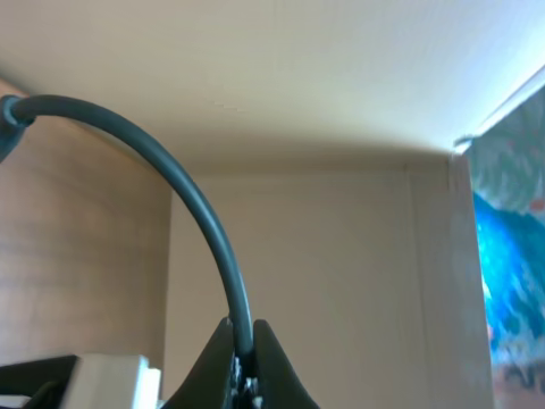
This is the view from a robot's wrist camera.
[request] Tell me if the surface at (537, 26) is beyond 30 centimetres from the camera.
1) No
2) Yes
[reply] 2)
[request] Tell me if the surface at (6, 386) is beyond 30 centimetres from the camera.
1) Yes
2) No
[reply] 2)
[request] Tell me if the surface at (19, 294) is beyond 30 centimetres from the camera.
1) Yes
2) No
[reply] 1)
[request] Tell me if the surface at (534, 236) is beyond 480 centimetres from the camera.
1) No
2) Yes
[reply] 1)
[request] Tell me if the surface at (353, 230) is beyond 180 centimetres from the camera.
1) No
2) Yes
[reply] 1)
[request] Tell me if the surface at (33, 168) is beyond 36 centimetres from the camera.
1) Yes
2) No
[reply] 1)
